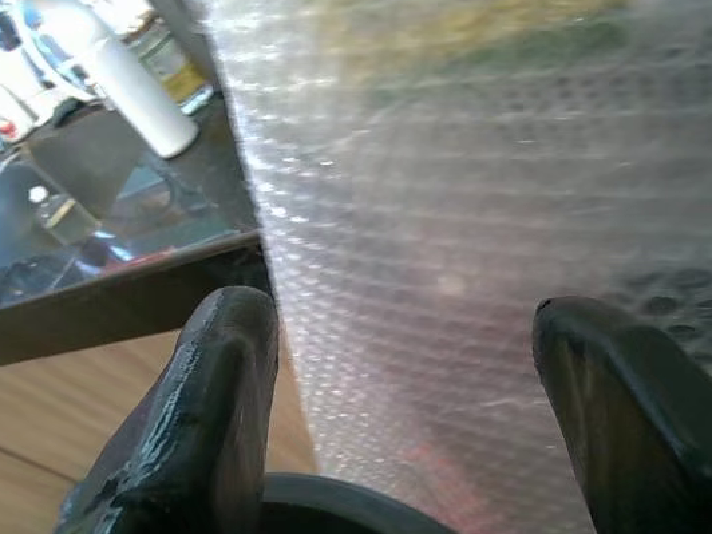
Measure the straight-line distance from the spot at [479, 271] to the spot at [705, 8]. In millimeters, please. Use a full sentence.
The distance from the spot at [479, 271] to the spot at [705, 8] is 69 mm.
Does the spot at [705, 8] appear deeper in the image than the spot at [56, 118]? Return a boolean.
false
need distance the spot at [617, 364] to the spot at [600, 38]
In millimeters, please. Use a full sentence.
The real-world distance between the spot at [617, 364] and the spot at [600, 38] is approximately 56 mm.
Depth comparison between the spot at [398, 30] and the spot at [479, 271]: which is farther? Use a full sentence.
Of the two, the spot at [398, 30] and the spot at [479, 271], the farther is the spot at [479, 271].
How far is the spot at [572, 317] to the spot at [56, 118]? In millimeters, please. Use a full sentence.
The vector from the spot at [572, 317] to the spot at [56, 118] has a length of 1049 mm.
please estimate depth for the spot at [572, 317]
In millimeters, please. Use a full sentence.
The distance between the lens and the spot at [572, 317] is 89 mm.
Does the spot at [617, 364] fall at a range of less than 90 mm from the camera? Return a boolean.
true
